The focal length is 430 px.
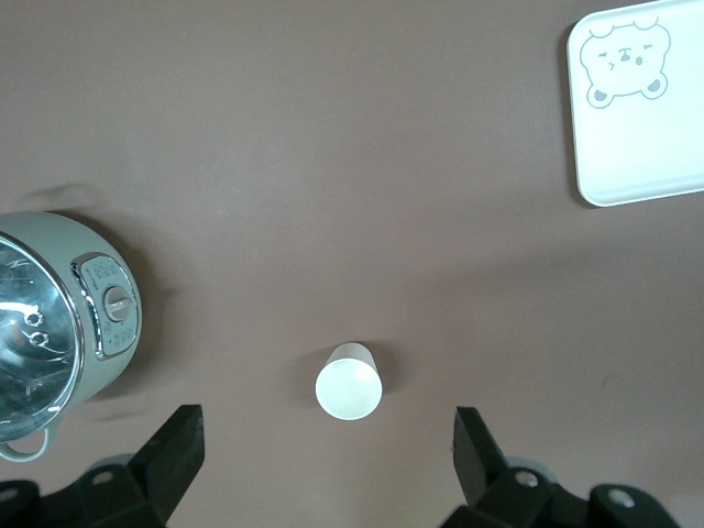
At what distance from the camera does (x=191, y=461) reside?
0.466 ft

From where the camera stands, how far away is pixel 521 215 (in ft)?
1.746

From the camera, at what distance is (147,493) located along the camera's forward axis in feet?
0.372

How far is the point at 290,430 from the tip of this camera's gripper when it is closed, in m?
0.466

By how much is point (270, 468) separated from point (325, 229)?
13.75 inches

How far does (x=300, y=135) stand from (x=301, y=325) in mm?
242

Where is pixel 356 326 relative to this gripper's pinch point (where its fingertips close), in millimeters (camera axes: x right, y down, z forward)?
(12, 13, 400)

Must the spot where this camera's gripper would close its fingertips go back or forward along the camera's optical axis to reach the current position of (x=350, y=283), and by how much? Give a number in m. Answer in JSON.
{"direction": "forward", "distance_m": 0.390}

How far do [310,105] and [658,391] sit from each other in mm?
589

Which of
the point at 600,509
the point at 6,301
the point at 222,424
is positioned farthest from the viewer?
the point at 222,424

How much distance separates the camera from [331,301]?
559 millimetres

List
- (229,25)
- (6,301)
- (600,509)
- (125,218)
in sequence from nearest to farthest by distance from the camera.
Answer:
1. (600,509)
2. (6,301)
3. (229,25)
4. (125,218)

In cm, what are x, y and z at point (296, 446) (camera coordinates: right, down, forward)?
(-8.3, 24.9, 59.7)

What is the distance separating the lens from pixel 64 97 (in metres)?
0.524

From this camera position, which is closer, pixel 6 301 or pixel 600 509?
pixel 600 509

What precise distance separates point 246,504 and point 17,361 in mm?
355

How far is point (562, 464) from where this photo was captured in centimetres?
58.9

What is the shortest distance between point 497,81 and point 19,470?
2.772 feet

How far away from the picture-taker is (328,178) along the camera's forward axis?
20.95 inches

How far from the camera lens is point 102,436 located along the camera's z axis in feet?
1.980

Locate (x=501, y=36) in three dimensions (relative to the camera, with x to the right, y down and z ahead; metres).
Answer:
(0.171, -0.273, 0.498)

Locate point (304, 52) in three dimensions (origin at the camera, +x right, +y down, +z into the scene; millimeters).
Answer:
(-61, -259, 507)

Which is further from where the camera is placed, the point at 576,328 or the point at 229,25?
the point at 576,328

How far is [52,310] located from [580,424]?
0.667 meters

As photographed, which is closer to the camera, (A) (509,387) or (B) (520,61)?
(B) (520,61)

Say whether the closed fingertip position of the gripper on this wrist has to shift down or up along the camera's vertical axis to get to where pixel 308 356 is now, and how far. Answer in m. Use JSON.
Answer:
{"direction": "down", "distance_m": 0.056}

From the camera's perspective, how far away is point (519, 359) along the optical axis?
56.5 centimetres
